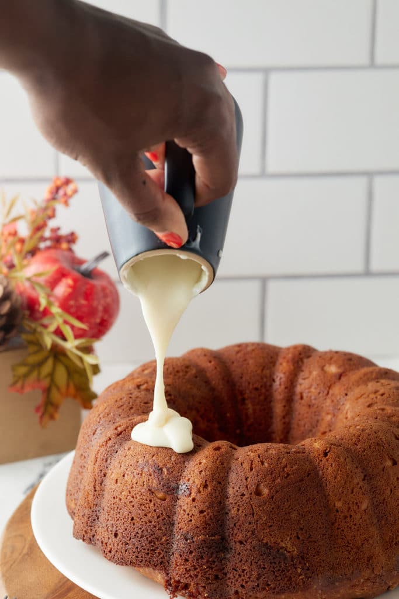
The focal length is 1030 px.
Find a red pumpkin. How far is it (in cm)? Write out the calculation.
Position in the image: (73, 292)
Endpoints: (30, 262), (115, 320)
Apparent size = √((115 − 30)² + (320 − 262)²) = 103 px
Physical size ≈ 9.2 cm
Depth = focal length × physical size / apparent size = 1030 × 9.2 / 103 = 92.0 cm
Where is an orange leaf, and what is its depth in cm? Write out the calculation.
Position in the image: (51, 378)
Endpoints: (25, 357), (90, 407)
Apparent size = √((90 − 25)² + (407 − 357)²) = 82 px
Physical size ≈ 7.2 cm
Depth = focal length × physical size / apparent size = 1030 × 7.2 / 82 = 90.4 cm
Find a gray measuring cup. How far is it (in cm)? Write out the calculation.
Position in the image: (197, 219)
Endpoints: (116, 260), (242, 140)
Apparent size = √((242 − 116)² + (260 − 140)²) = 174 px
Physical size ≈ 10.4 cm
Depth = focal length × physical size / apparent size = 1030 × 10.4 / 174 = 61.6 cm
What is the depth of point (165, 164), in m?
0.57
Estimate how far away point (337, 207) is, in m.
1.10
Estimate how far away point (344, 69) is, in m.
1.06
